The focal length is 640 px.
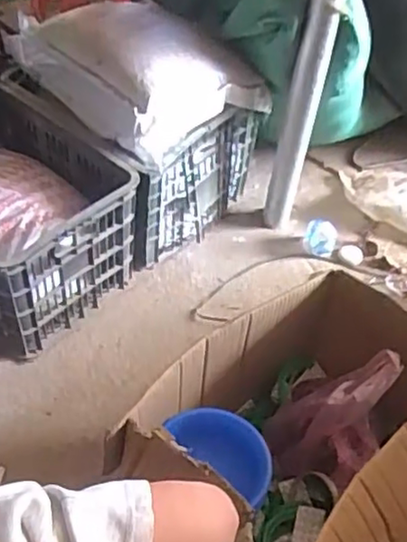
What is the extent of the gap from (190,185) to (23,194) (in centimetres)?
35.1

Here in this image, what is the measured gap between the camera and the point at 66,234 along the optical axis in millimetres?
1168

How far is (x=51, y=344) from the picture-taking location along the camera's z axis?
129.9 cm

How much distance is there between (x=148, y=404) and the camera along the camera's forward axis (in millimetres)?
829

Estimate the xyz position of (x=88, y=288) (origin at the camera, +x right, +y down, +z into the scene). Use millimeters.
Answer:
(-242, 40, 1331)

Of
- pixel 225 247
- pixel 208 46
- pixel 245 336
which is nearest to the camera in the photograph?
pixel 245 336

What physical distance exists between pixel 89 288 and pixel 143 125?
0.334 metres

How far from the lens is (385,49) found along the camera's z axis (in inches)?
64.88

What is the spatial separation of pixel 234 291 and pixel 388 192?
1.593 ft

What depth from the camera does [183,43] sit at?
1.352 m

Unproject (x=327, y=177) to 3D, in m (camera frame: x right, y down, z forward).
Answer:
(0.302, -0.216, 1.713)

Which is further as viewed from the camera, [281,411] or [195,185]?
[195,185]

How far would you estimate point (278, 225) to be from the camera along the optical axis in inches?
63.16

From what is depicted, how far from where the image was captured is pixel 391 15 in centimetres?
155.7

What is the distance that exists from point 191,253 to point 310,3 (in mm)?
538

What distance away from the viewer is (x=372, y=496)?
0.813 meters

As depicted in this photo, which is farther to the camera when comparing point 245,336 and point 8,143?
point 8,143

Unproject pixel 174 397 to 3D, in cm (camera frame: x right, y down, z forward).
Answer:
(-4.2, 18.0, 88.6)

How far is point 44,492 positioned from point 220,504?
0.171 m

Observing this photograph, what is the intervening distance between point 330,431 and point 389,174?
0.958 m

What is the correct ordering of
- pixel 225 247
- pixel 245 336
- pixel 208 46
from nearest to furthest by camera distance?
pixel 245 336 → pixel 208 46 → pixel 225 247

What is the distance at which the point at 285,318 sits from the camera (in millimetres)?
1024
